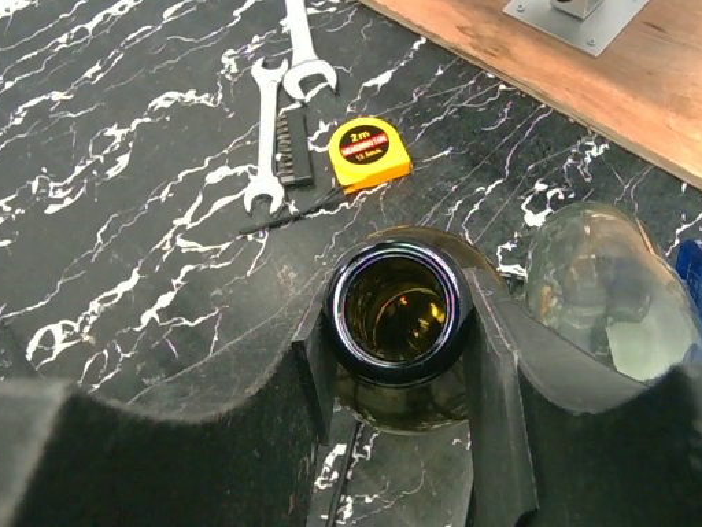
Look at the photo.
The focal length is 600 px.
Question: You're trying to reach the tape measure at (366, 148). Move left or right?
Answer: left

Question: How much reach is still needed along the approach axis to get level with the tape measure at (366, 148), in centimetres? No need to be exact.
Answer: about 25 cm

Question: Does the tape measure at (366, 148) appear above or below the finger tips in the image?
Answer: above

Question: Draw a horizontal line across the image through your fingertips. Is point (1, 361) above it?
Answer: no

